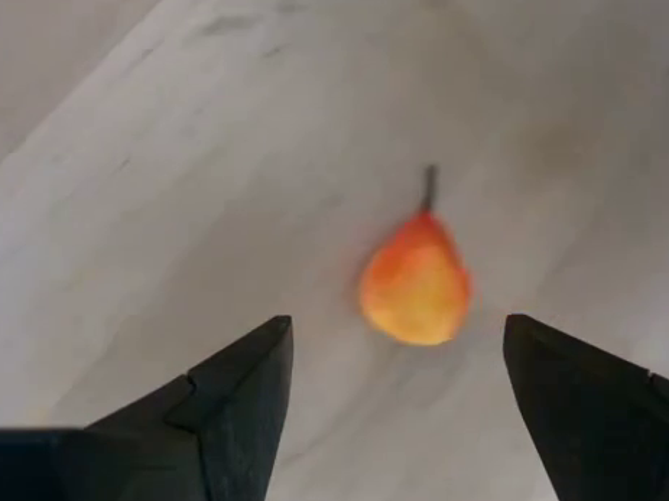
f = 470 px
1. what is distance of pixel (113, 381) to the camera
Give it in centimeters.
In this image, the depth of pixel (113, 381) is roughly 12.4 centimeters.
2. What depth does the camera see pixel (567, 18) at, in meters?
From the viewpoint of this photo, pixel (567, 18) is 0.158 meters away.
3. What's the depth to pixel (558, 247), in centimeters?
Measured from the camera, pixel (558, 247) is 16.0 centimeters away.
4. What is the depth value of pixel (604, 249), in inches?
From the viewpoint of this photo, pixel (604, 249) is 6.5 inches away.
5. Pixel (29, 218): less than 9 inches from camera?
yes
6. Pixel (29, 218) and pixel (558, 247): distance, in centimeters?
Going straight from pixel (29, 218) to pixel (558, 247) covers 16.0 centimeters.
